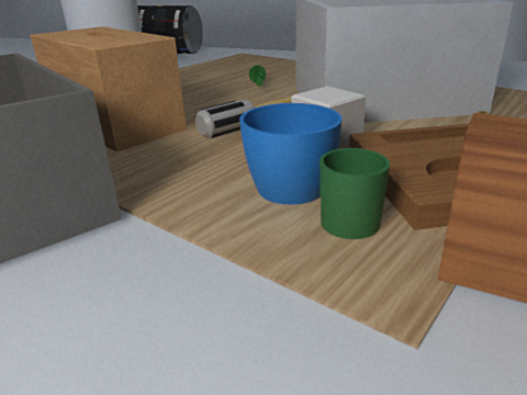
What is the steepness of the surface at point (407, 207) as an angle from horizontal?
90 degrees
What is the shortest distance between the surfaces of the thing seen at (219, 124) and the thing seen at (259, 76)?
0.07m
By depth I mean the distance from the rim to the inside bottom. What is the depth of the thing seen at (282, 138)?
0.04m
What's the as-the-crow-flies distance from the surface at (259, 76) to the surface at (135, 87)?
0.17m
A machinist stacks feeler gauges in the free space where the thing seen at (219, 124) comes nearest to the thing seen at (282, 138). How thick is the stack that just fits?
0.07m
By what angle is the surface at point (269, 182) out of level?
76 degrees
